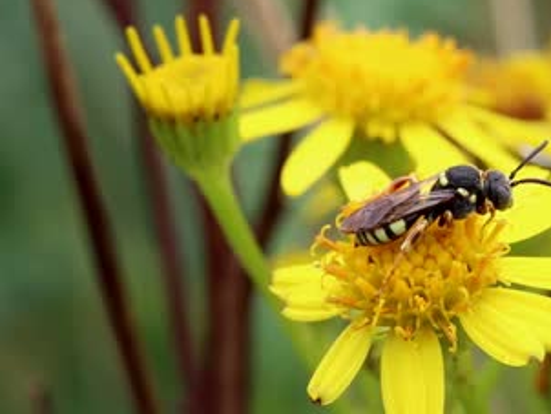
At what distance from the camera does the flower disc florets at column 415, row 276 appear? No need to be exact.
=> It's about 10 centimeters away.
